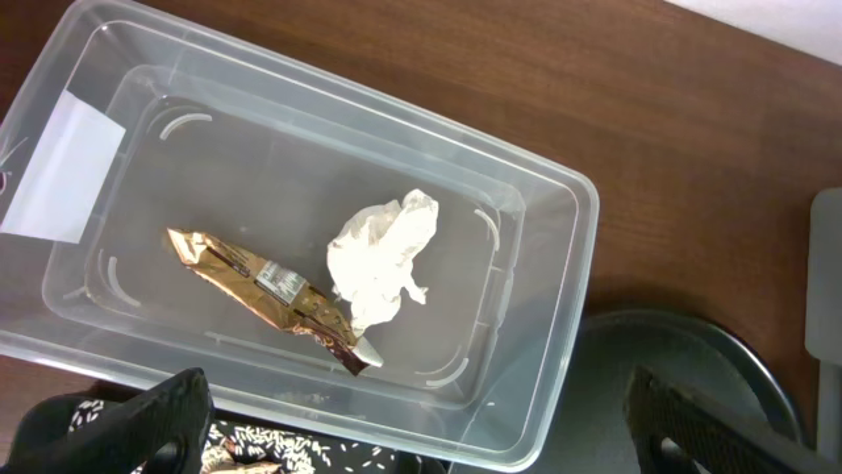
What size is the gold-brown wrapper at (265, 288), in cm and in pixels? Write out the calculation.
Real size ≈ 14.5 cm
Edges: (168, 230), (357, 343)
Apparent size = √((357 − 168)² + (343 − 230)²) = 220 px
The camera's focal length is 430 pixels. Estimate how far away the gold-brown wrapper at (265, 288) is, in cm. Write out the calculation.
Distance = focal length × real size ÷ apparent size = 430 × 14.5 ÷ 220 = 28.3 cm
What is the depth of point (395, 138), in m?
0.32
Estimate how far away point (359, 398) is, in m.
0.31
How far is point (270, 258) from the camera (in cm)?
32.3
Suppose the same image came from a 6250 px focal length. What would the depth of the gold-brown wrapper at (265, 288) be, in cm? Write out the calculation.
Distance = focal length × real size ÷ apparent size = 6250 × 14.5 ÷ 220 = 411.9 cm
